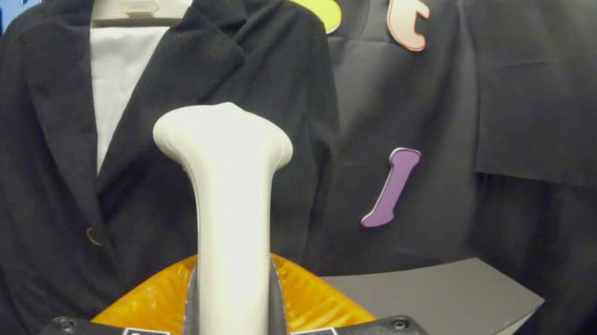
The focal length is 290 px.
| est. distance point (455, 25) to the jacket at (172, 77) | 104.3 centimetres |
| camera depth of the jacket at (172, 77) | 21.3 centimetres |
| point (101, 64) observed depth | 21.0 centimetres |
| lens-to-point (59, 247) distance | 20.3 centimetres |
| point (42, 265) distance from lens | 19.7 centimetres |
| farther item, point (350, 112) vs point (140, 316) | Point (350, 112) |
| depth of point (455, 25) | 81.5 centimetres |
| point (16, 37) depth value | 17.1 centimetres |
